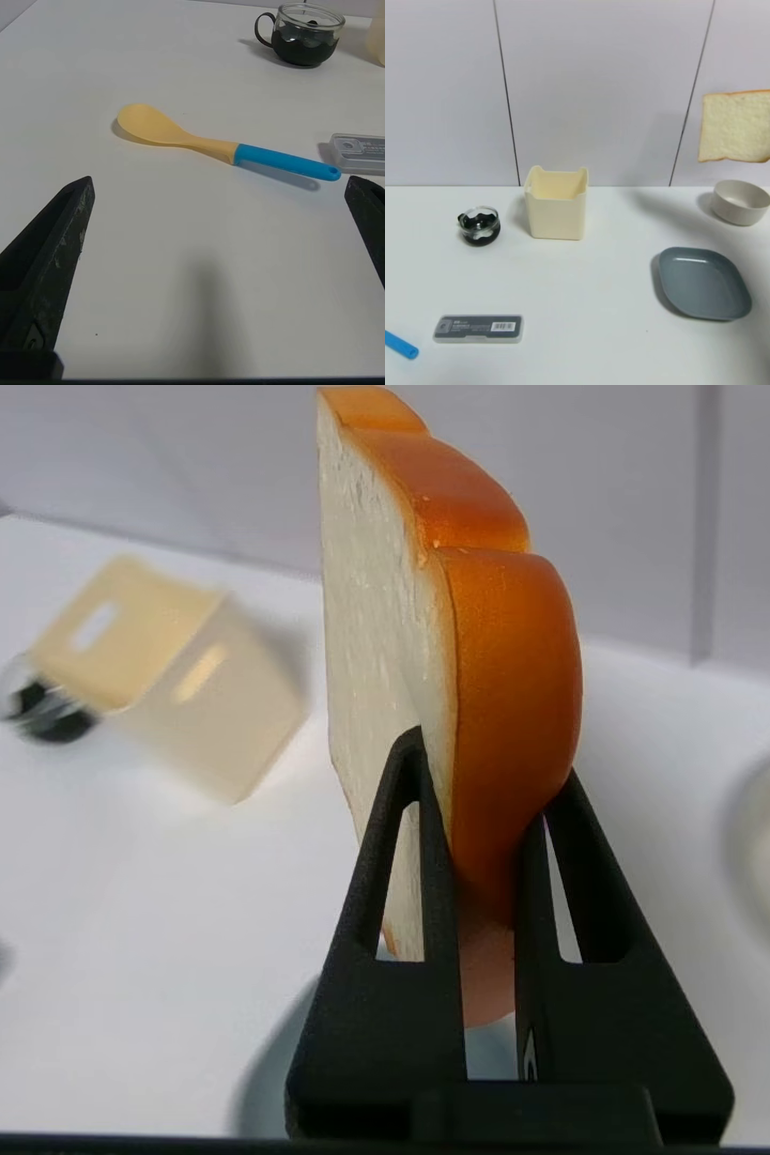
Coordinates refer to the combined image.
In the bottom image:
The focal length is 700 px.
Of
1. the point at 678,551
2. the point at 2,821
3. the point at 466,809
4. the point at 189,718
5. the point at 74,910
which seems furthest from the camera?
the point at 2,821

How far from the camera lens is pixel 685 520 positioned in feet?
1.109

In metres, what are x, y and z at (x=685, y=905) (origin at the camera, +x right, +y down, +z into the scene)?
(0.159, 0.071, 0.359)

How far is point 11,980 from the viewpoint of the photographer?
463mm

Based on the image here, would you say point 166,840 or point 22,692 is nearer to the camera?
point 166,840

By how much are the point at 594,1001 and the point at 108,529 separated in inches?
30.06

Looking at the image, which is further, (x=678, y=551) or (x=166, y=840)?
(x=166, y=840)

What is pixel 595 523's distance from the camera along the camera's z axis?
370 millimetres

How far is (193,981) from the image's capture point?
423mm

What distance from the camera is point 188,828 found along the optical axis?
0.494 meters

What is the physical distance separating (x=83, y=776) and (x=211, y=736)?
6.90 inches

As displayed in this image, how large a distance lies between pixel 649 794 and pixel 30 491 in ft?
2.287

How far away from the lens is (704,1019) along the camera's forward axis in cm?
32.7

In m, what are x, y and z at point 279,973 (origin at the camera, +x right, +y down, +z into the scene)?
(-0.062, 0.119, 0.410)

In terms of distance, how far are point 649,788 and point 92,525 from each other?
2.068ft

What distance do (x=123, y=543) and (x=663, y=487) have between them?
1.891 ft

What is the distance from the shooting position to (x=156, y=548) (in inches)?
27.25

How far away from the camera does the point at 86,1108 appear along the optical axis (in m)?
0.398

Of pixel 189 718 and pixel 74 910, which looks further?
pixel 74 910

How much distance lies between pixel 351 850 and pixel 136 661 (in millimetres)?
198

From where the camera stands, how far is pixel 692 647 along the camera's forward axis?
0.416m

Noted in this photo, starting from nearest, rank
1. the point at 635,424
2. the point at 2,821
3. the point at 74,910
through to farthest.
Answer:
the point at 635,424, the point at 74,910, the point at 2,821

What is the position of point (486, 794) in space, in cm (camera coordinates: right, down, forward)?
(1.5, 0.4, 10.3)
